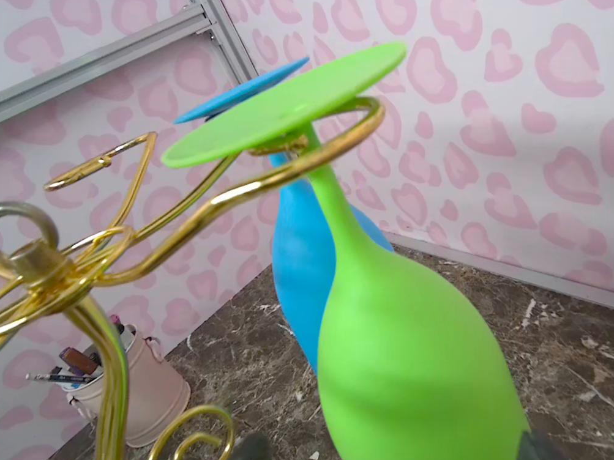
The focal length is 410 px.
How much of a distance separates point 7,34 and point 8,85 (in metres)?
0.06

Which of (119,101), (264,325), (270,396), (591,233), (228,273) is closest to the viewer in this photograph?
(591,233)

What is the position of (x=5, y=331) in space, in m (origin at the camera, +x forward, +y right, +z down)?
(0.140, -0.084, 0.027)

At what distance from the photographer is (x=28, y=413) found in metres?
0.72

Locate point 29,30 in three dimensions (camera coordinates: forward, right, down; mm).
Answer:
(636, -360, -253)

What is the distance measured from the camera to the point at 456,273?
1.743 ft

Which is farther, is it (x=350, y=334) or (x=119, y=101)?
(x=119, y=101)

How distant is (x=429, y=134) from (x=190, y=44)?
0.45m

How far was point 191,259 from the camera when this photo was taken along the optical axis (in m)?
0.80

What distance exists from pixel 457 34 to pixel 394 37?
8.9 centimetres

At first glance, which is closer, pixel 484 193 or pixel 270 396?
pixel 484 193

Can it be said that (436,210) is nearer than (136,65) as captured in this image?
Yes

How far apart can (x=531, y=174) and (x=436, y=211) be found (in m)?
0.18

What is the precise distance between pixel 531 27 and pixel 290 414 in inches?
18.03

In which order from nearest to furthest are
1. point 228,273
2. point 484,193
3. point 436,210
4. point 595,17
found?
point 595,17
point 484,193
point 436,210
point 228,273

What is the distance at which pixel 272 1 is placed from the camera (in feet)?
1.99

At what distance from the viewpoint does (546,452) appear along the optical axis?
2.98 inches

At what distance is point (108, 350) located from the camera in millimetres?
161

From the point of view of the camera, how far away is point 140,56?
2.300 feet

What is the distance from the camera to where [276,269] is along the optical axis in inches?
9.81

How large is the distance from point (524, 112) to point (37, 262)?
0.40 m

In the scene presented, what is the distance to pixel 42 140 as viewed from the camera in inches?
26.21

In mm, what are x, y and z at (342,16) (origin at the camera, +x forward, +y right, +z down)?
(517, 49, -253)
